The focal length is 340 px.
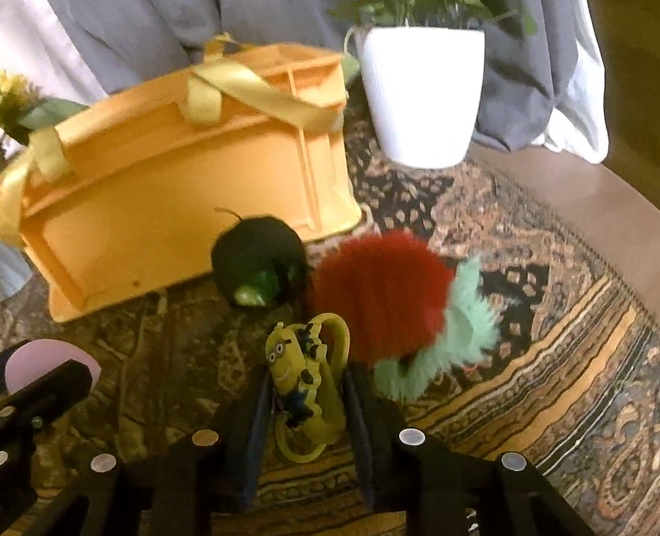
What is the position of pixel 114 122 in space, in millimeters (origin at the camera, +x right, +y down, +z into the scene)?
(-128, -90, 163)

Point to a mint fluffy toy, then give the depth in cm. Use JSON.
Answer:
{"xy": [463, 328], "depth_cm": 15.7}

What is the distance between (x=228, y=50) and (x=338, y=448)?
382mm

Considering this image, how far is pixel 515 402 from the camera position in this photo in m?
0.16

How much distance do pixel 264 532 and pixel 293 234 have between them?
176 millimetres

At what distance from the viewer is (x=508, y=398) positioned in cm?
16.6

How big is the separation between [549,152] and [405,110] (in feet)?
0.76

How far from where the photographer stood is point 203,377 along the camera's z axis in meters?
0.20

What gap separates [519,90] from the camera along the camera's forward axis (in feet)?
1.12

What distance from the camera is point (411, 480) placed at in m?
0.07

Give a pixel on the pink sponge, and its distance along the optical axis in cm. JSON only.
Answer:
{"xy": [40, 359], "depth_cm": 11.4}

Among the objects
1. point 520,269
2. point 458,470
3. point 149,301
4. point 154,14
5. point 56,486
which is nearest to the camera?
point 458,470

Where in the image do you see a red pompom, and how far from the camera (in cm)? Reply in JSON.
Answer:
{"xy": [385, 289], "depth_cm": 16.1}

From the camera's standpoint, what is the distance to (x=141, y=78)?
1.184 feet

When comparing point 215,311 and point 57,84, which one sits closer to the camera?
point 215,311

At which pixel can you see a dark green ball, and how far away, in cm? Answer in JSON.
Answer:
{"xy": [260, 259], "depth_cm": 20.1}

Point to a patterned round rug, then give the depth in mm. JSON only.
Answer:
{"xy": [552, 345], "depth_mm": 184}

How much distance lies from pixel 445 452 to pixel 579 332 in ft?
0.60

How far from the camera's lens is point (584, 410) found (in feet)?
0.48

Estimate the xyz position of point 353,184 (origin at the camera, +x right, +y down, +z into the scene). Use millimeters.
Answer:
(25, -84, 340)

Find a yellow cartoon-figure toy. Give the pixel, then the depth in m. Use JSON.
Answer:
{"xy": [302, 378], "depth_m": 0.106}

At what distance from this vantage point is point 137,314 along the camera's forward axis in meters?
0.24

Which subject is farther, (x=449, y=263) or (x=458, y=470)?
(x=449, y=263)
